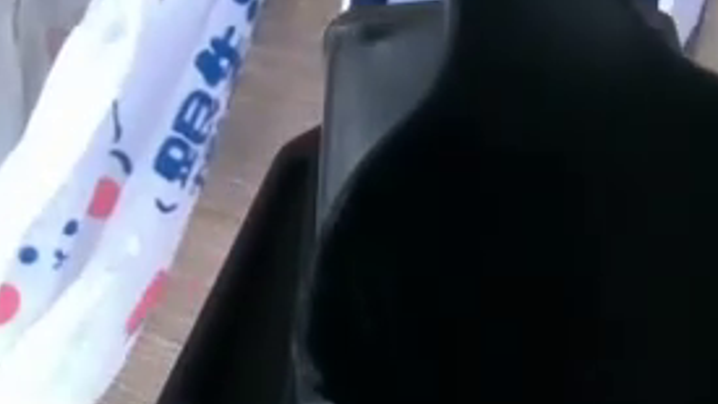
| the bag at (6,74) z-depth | 363 millimetres. |
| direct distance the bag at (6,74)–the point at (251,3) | 129 millimetres. |
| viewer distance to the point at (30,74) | 359 millimetres. |
